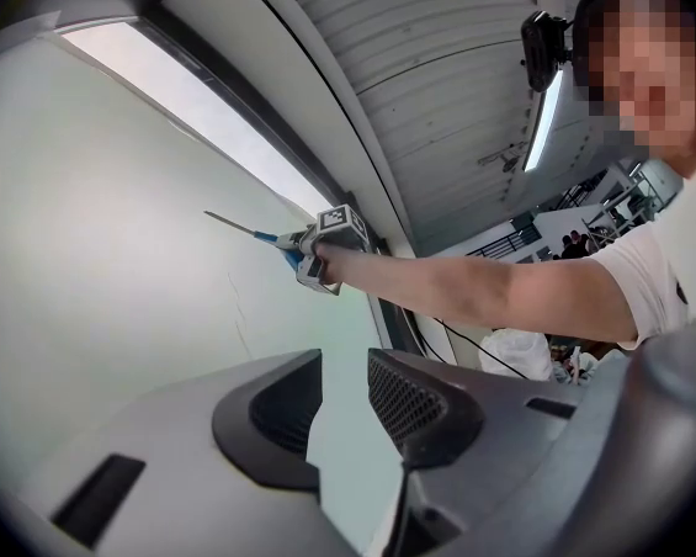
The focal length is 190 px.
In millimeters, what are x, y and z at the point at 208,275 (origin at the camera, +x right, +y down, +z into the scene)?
(-258, -1, 298)

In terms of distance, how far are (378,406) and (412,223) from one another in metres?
2.777

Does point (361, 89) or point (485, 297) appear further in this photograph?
point (361, 89)

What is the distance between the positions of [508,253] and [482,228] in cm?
251.8

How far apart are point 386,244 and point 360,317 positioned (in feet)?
4.938

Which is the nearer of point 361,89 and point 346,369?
point 346,369

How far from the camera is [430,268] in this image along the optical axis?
0.265 meters

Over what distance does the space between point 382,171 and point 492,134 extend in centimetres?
133.0

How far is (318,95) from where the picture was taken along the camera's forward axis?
695 mm

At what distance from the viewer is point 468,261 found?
0.245 meters

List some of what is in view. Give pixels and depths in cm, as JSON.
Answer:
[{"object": "squeegee", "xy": [248, 233], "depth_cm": 42.5}]

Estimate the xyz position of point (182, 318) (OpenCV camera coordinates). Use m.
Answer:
(-0.255, 0.068, 0.231)

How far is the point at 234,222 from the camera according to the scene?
1.290ft

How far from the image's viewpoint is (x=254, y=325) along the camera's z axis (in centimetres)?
35.5

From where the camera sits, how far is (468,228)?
286.7cm

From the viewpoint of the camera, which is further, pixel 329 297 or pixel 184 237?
pixel 329 297

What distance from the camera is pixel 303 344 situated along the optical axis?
1.537 ft

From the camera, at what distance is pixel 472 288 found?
23.6 cm
